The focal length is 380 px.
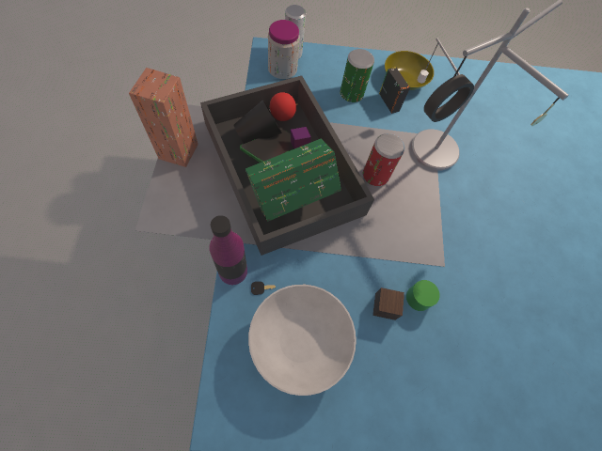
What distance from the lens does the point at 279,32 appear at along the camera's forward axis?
92.3 cm

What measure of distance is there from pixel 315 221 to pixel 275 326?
0.736ft

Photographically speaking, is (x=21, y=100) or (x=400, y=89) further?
(x=21, y=100)

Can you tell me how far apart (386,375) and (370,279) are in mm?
191

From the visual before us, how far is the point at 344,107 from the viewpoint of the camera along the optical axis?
3.288 ft

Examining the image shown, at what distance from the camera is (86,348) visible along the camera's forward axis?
1.270m

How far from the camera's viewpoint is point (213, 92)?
178.8cm

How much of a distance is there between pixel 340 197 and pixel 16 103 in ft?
5.404

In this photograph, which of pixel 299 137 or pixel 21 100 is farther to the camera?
pixel 21 100

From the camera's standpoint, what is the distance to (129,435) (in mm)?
1173

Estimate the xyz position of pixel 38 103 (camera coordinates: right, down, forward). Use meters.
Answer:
(-1.177, -0.546, 1.682)

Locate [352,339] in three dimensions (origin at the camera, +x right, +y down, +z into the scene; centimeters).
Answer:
(9.5, 21.2, 69.7)

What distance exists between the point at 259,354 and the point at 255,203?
0.333 meters

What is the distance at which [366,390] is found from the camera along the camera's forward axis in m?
0.709

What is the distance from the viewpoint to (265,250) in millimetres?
790

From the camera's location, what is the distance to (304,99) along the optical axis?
944 millimetres

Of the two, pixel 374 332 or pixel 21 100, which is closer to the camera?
pixel 374 332

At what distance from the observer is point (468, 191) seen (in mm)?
919

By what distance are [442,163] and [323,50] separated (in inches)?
18.96

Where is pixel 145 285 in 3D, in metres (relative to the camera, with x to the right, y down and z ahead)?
(-0.570, 0.219, 1.376)

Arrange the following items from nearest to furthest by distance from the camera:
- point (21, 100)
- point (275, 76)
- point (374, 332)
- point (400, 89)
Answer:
point (374, 332), point (400, 89), point (275, 76), point (21, 100)

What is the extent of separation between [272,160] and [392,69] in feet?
1.455

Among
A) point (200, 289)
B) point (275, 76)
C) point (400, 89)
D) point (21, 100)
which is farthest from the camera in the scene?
point (21, 100)
